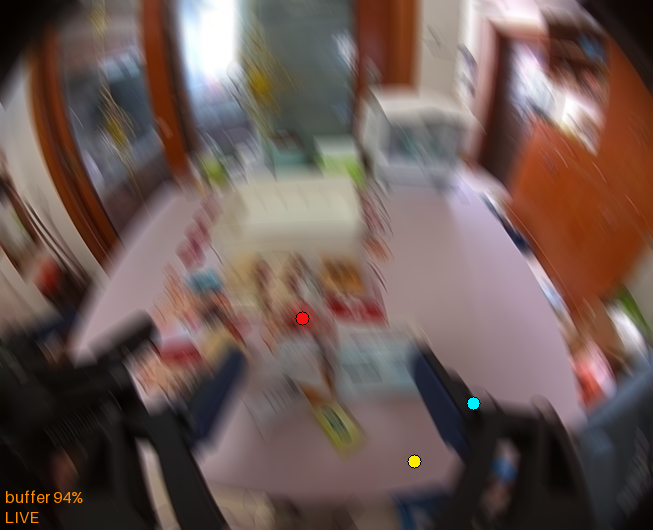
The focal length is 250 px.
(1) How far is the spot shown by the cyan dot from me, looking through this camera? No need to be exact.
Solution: about 7 centimeters
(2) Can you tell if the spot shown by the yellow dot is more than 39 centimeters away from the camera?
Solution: nope
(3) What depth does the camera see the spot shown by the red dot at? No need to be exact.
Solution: about 38 centimeters
